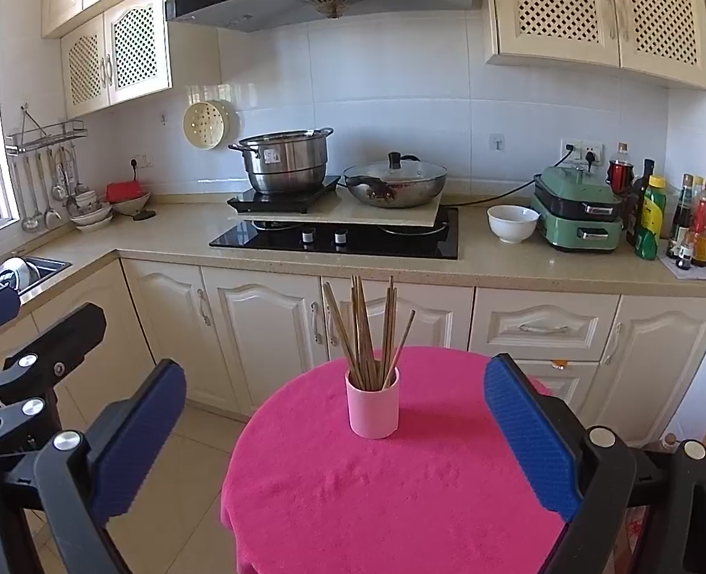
the surface at <270, 149> camera distance	1052 millimetres
the surface at <177, 71> camera distance	1109 millimetres
the surface at <246, 339> camera distance	1200 millimetres
